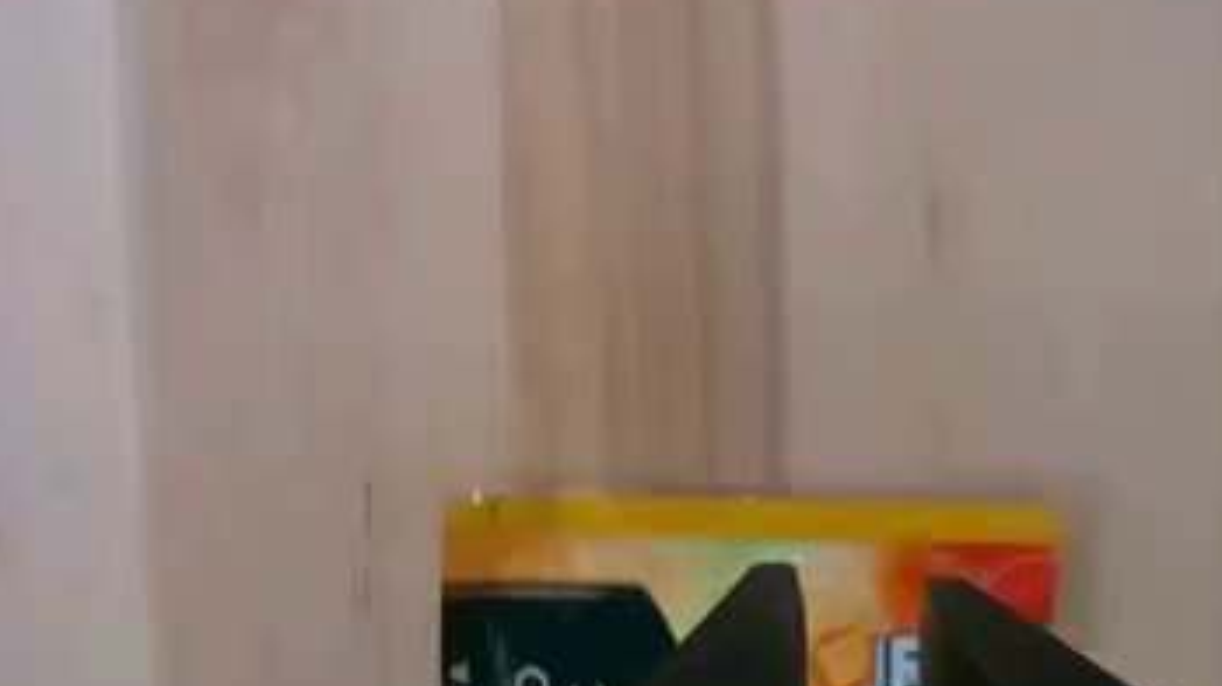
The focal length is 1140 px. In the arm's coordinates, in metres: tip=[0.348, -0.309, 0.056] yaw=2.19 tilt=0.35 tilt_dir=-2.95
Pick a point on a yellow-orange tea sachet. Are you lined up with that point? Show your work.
Yellow-orange tea sachet: pixel (852, 666)
Spot straight below the gripper: (801, 558)
Offset right in the image ≈ 0.007 m
Offset up in the image ≈ -0.015 m
Image right, in the arm's axes = (cos(yaw), sin(yaw)) = (cos(2.19), sin(2.19)) = (-0.580, 0.814)
Image up, in the arm's axes = (-sin(yaw), cos(yaw)) = (-0.814, -0.580)
Move = offset right × image right + offset up × image up = 0.007 × (-0.580, 0.814) + (-0.015) × (-0.814, -0.580) = (0.008, 0.014) m
Target = tip + move = (0.348, -0.309) + (0.008, 0.014) = (0.356, -0.295) m
Length of the move = √(0.008² + 0.014²) = 0.016 m
Lined up (within 0.02 m)? 0.016 < 0.02, so yes
